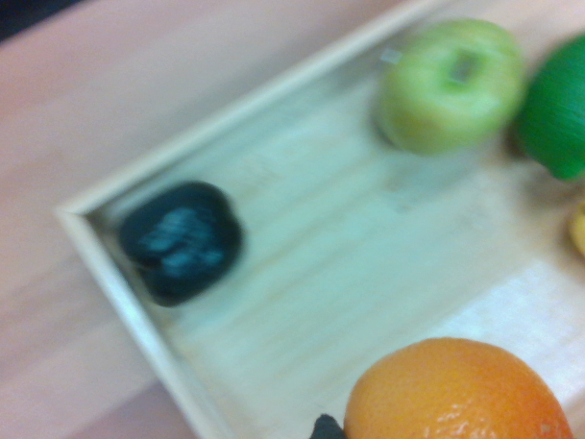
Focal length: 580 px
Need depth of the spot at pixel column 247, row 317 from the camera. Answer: 29.8 cm
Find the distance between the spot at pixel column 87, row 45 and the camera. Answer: 31.3 cm
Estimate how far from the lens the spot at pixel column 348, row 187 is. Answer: 30.8 cm
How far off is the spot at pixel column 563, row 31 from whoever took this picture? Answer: 33.3 cm
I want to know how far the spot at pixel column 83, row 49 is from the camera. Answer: 31.3 cm
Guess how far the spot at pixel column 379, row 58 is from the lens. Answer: 31.6 cm
